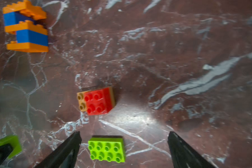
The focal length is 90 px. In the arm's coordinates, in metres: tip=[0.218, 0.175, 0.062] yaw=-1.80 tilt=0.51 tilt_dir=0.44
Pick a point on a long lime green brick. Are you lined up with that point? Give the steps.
Long lime green brick: pixel (107, 149)
Going straight down, the gripper lands at: (135, 115)
Error right in the picture ≈ -0.043 m
Error up in the picture ≈ -0.056 m
Picture right, in the arm's axes = (cos(yaw), sin(yaw)) = (cos(-1.80), sin(-1.80)) = (-0.227, -0.974)
Picture up, in the arm's axes = (-sin(yaw), cos(yaw)) = (0.974, -0.227)
Move = error right × picture right + error up × picture up = -0.043 × (-0.227, -0.974) + (-0.056) × (0.974, -0.227) = (-0.045, 0.055) m
Goal = tip + move = (0.218, 0.175) + (-0.045, 0.055) = (0.173, 0.230) m
Distance to move = √((-0.045)² + 0.055²) = 0.071 m
Lined up (within 0.02 m)? 0.071 ≥ 0.02, so no
